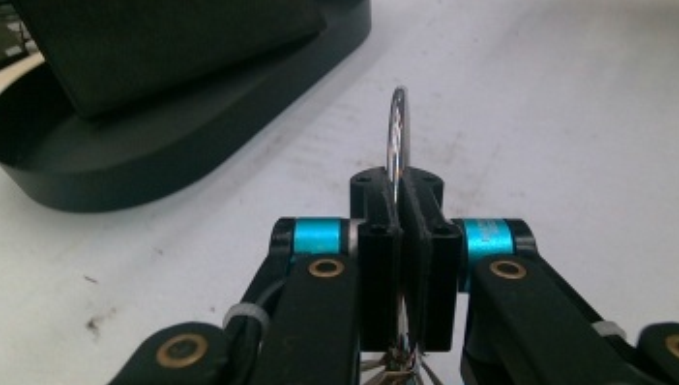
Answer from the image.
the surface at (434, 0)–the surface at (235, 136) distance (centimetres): 23
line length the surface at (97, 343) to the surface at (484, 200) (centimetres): 19
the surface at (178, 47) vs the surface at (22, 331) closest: surface at (22, 331)
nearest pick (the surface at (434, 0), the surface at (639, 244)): surface at (639, 244)
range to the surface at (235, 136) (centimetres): 25
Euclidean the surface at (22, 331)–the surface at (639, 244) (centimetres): 27
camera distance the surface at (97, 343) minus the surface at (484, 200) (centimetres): -3
